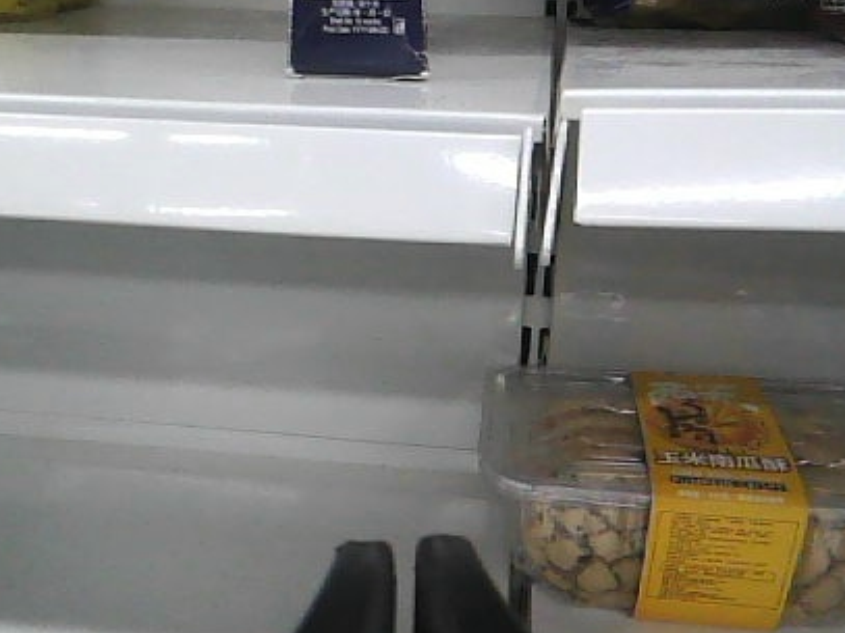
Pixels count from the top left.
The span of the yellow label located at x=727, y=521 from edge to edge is 72 mm.
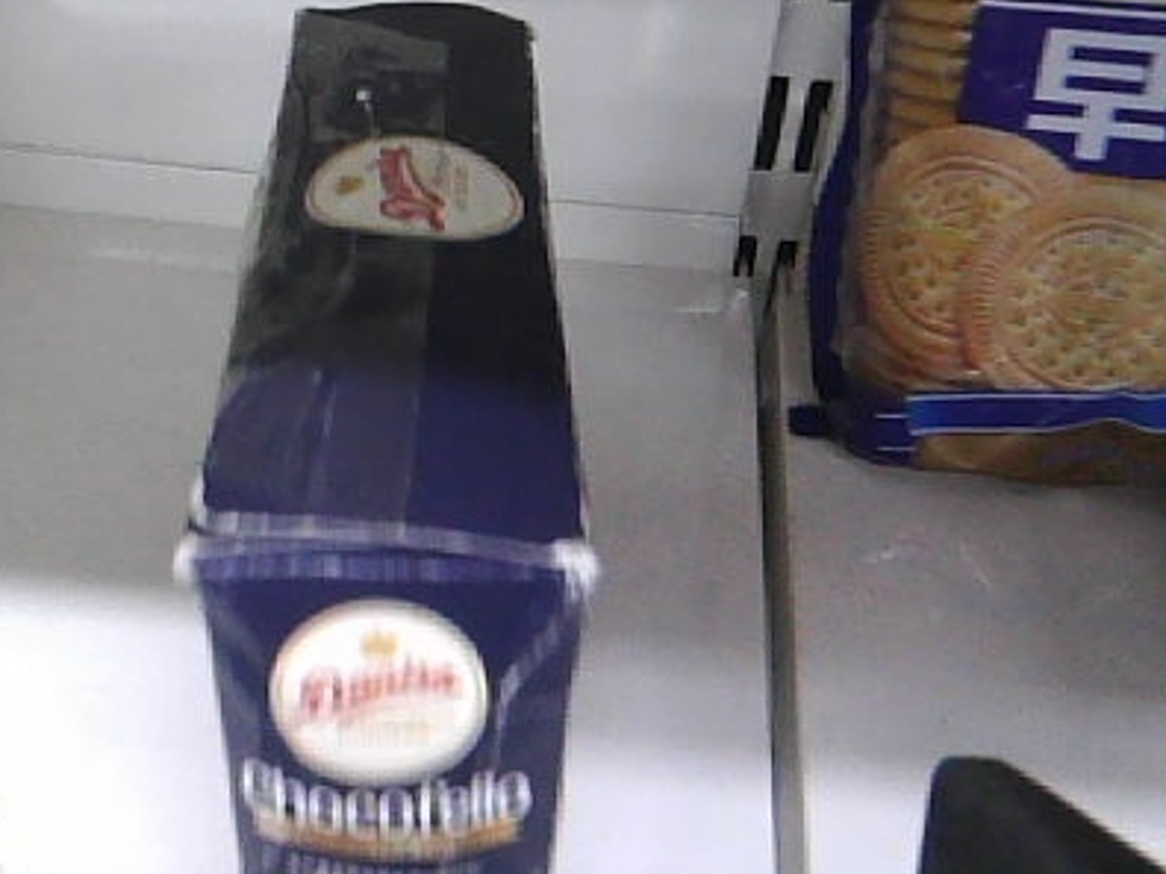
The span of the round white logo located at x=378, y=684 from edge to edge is 24 mm.
